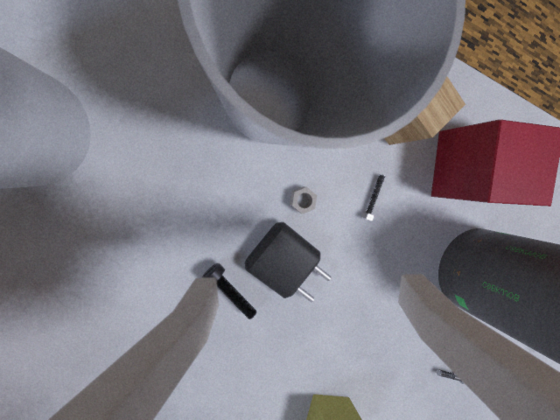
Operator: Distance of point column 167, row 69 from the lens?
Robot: 17.1cm
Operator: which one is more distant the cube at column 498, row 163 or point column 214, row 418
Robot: point column 214, row 418
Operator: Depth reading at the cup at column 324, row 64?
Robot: 16.2cm
